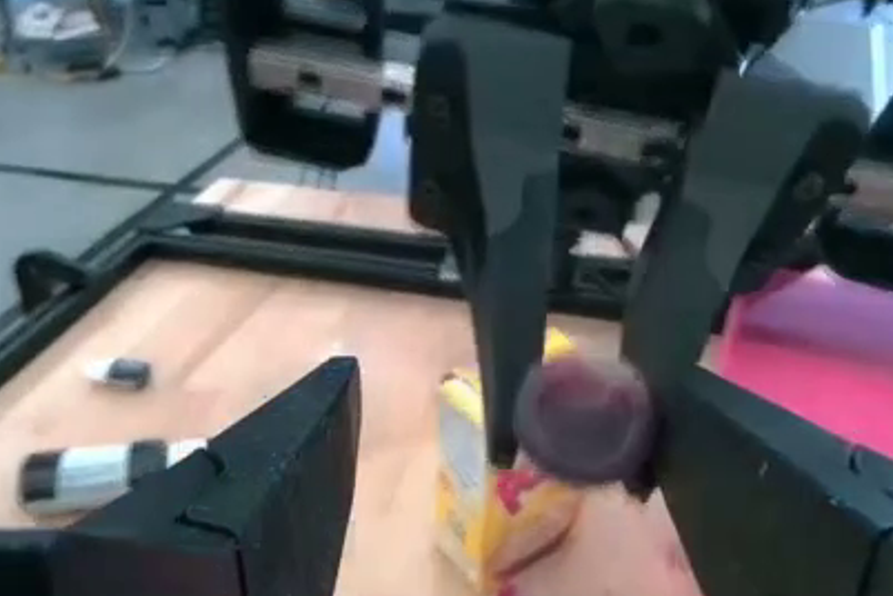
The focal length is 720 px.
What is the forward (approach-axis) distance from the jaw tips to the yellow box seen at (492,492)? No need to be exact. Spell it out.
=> Eighteen centimetres.
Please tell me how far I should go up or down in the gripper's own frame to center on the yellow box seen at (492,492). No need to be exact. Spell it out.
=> Down sixteen centimetres.
